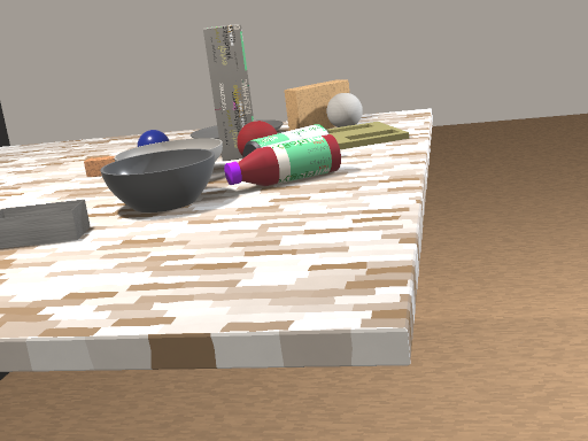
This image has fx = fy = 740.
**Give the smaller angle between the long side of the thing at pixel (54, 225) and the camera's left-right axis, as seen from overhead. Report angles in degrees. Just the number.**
0

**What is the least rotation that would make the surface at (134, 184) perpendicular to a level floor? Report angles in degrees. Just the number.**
15

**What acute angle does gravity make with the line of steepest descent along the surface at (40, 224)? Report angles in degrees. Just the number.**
0

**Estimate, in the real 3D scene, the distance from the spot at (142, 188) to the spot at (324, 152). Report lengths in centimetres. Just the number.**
26

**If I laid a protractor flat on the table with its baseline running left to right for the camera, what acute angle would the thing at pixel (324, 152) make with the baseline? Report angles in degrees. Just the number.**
24

